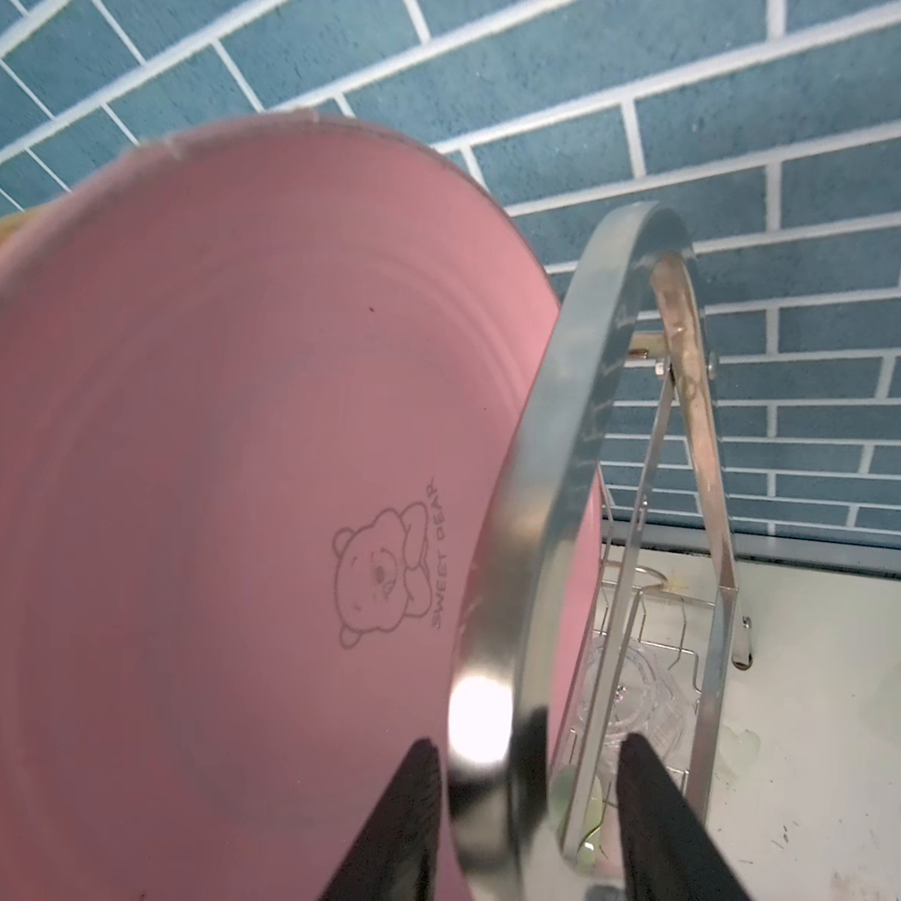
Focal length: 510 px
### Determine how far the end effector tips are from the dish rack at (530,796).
I'd put it at 0.022 m.

